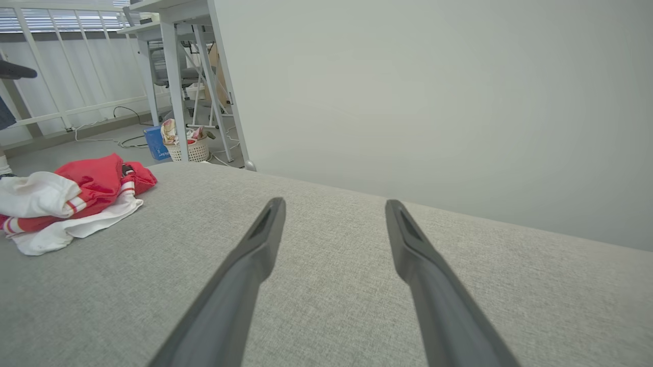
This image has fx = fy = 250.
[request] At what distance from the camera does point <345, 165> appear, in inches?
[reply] 23.9 inches.
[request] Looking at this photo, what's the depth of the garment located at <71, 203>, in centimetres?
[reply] 28.6 centimetres.
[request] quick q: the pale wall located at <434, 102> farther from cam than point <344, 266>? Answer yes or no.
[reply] Yes.
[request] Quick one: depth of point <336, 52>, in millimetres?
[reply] 497 millimetres.
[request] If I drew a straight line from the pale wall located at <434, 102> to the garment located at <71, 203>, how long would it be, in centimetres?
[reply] 54.4 centimetres.
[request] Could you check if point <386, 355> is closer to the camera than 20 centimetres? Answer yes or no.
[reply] Yes.
